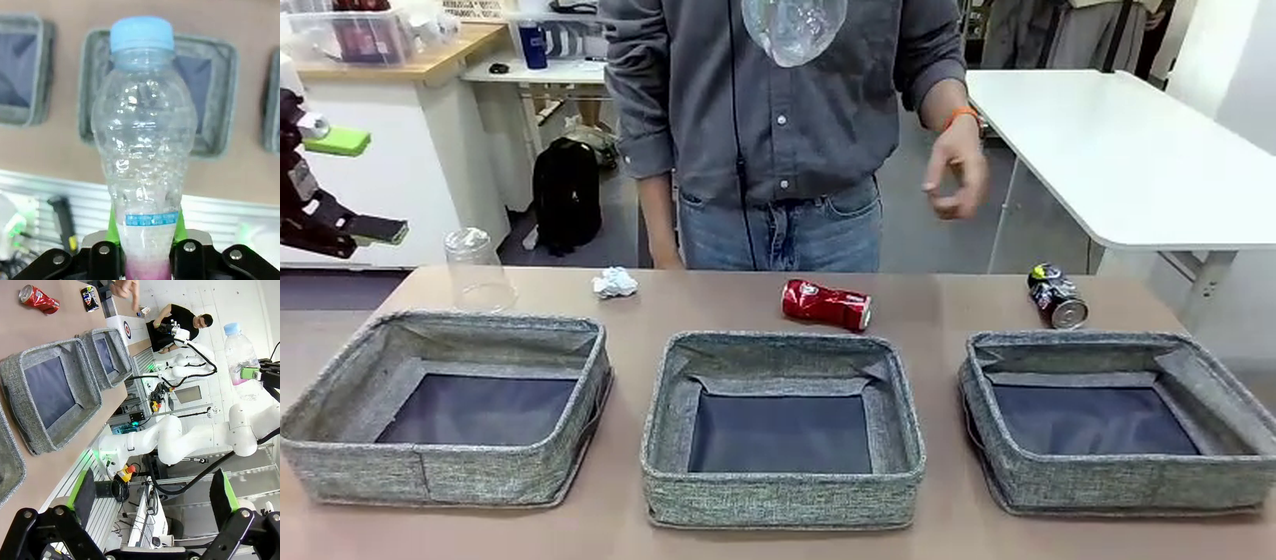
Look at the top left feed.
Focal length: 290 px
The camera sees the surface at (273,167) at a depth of 61.9 centimeters.
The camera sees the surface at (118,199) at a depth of 11.6 centimeters.
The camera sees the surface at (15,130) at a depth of 62.8 centimeters.
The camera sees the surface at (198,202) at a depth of 78.7 centimeters.
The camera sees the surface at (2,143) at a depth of 63.6 centimeters.
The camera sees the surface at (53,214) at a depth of 78.4 centimeters.
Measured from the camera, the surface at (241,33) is 56.8 centimeters away.
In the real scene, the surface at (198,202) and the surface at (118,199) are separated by 70.7 centimeters, point to point.
